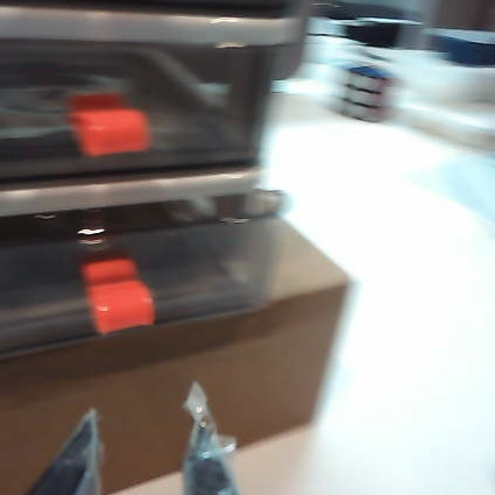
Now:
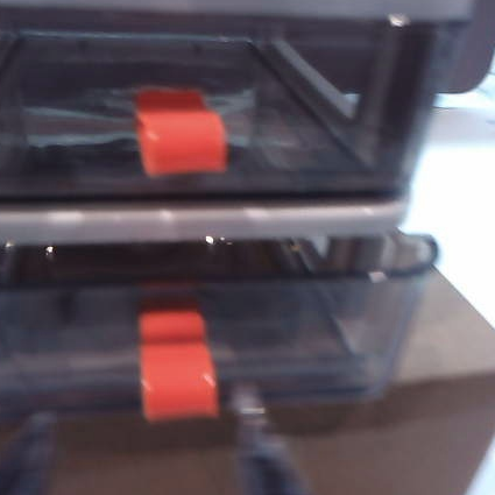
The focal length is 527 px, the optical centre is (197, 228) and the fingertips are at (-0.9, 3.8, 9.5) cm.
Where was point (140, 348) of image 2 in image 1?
[86, 289]
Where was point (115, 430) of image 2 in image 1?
[63, 362]
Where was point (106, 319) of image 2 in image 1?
[56, 274]
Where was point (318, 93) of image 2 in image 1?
[194, 94]
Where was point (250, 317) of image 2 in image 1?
[165, 262]
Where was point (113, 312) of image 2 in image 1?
[62, 268]
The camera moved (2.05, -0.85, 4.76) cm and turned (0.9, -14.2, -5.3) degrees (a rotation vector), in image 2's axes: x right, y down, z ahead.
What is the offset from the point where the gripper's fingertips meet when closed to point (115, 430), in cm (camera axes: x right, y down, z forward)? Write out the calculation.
Match in image 1: (63, 362)
Lens distortion: small
With the camera's turn undone = (63, 362) rotated by (-0.9, 14.2, 5.3) degrees = (184, 360)
Parallax in y = 360 - 430 = -70 px
Pixels from centre = 360 - 228 = 132 px
Depth = (focal length * move down - pixels from centre * move ahead) / parallax = (527 * (-0.85) - 132 * 4.76) / (-70) = (-447.95 - 628.32) / (-70) = -1076.27 / (-70) = 15.4 cm
Right of the camera = (x - centre x) * depth / focal length = (115 - 197) * 15.4 / 527 = -2.4 cm
Down from the camera = (y - centre y) * depth / focal length = (430 - 228) * 15.4 / 527 = 5.9 cm
From the fingertips = (right, down, depth) - fingertips = (-2.4, 5.9, 15.4) - (-0.9, 3.8, 9.5) = (-1.5, 2.1, 5.9) cm
Would closing now pinch that exact spot? no
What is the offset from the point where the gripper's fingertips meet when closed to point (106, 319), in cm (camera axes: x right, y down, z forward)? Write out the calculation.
Match in image 1: (56, 274)
Lens distortion: small
With the camera's turn undone = (56, 274) rotated by (-0.9, 14.2, 5.3) degrees = (186, 274)
Parallax in x = 186 - 106 = 80 px
Pixels from centre = 186 - 197 = -11 px
Depth = (focal length * move right - pixels from centre * move ahead) / parallax = (527 * 2.05 - (-11) * 4.76) / 80 = (1080.35 - (-52.36)) / 80 = 1132.71 / 80 = 14.2 cm
Right of the camera = (x - centre x) * depth / focal length = (106 - 197) * 14.2 / 527 = -2.5 cm
Down from the camera = (y - centre y) * depth / focal length = (319 - 228) * 14.2 / 527 = 2.5 cm
From the fingertips = (right, down, depth) - fingertips = (-2.5, 2.5, 14.2) - (-0.9, 3.8, 9.5) = (-1.6, -1.3, 4.7) cm
Would closing now pinch that exact spot? no
